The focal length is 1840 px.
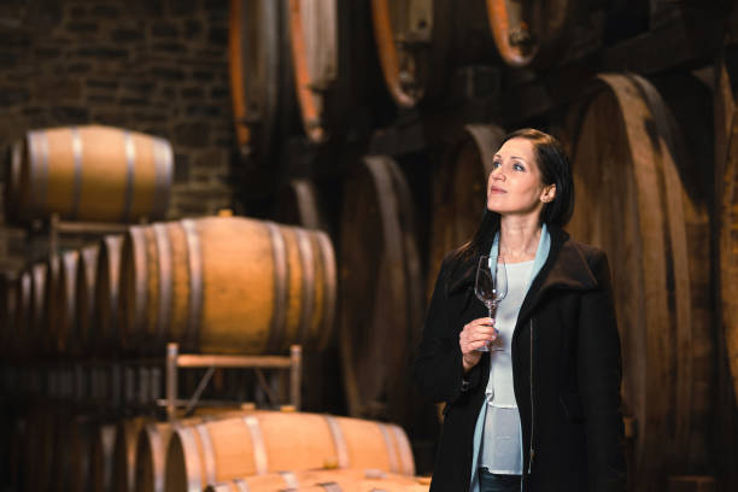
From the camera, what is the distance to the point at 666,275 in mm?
5199

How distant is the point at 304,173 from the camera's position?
1141 cm

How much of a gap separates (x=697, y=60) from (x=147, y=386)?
5.17m

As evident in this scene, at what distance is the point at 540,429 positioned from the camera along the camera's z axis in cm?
318

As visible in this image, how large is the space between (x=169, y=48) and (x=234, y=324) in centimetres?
782

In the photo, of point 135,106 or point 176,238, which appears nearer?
point 176,238

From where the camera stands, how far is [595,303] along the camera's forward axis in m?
3.26

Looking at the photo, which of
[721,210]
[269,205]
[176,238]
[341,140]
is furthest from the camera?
[269,205]

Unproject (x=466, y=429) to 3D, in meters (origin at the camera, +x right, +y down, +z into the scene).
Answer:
(0.17, 0.33, 3.25)

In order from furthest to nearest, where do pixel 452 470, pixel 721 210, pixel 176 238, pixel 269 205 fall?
pixel 269 205, pixel 176 238, pixel 721 210, pixel 452 470

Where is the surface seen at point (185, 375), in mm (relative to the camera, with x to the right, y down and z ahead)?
(-1169, 824, 11670)

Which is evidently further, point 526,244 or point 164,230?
point 164,230

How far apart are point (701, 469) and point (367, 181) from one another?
155 inches

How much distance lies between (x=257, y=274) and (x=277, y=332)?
0.30 meters

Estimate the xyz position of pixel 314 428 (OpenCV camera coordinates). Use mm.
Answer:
(-175, 582, 5850)

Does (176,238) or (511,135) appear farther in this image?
(176,238)

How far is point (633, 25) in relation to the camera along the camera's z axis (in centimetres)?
661

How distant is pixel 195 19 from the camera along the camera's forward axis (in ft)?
49.8

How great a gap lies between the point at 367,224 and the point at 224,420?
3.50 m

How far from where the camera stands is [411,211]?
858cm

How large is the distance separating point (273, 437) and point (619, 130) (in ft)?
4.71

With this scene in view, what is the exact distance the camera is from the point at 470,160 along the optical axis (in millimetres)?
7261

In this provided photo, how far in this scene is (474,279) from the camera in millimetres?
3347
